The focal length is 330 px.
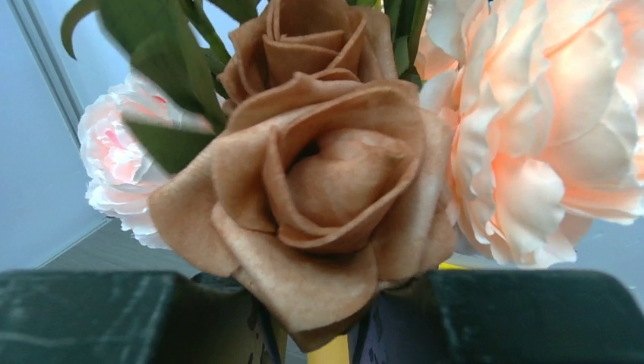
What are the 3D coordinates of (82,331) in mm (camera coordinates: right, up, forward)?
(-23, -14, 31)

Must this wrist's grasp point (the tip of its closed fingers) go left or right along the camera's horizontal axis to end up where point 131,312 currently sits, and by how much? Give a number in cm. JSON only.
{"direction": "left", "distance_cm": 1.6}

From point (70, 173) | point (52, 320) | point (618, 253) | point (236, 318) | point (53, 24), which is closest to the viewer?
point (52, 320)

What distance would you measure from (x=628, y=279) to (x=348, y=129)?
2.051ft

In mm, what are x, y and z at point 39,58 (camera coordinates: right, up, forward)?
(-568, 249, 650)

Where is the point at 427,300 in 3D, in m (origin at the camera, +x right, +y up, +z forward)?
(0.013, -0.015, 0.041)

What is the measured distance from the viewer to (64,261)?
2.152ft

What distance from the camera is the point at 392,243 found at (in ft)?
0.24

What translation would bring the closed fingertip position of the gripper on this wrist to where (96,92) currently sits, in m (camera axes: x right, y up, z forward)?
(-0.474, 0.206, 0.532)

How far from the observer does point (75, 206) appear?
77.1cm

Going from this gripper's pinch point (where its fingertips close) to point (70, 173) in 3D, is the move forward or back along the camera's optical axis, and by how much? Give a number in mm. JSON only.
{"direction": "forward", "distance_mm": 596}

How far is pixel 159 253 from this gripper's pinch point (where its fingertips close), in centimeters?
62.1

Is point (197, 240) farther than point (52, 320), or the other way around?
point (197, 240)

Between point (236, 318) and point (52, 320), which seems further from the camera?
point (236, 318)

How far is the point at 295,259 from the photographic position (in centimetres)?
7.0

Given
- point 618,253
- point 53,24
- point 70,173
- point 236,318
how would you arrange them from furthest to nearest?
point 70,173, point 53,24, point 618,253, point 236,318

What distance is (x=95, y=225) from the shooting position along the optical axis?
0.82m

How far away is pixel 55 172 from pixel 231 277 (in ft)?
2.83

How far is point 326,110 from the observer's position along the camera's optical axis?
2.91 inches

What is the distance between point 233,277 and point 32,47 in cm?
84.2

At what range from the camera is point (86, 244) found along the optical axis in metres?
0.70

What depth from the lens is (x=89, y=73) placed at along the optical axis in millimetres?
660

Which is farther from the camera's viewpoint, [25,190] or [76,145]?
[76,145]

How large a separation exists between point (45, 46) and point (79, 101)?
0.12 m

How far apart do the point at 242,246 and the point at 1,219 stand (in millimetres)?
847

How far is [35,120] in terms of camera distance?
666 millimetres

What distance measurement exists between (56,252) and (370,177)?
92.9cm
